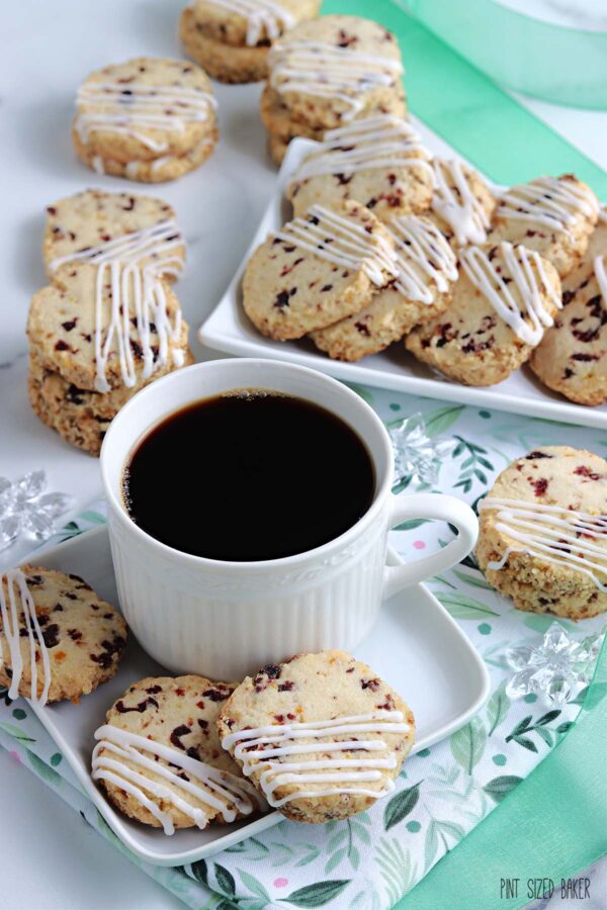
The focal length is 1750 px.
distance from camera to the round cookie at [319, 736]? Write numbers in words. fifty-two centimetres
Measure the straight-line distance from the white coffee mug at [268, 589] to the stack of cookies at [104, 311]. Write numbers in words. eighteen centimetres
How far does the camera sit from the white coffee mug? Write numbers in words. fifty-one centimetres
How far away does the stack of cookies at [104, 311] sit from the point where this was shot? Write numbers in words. sixty-six centimetres
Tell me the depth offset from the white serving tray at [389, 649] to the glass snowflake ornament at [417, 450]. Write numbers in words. nine centimetres
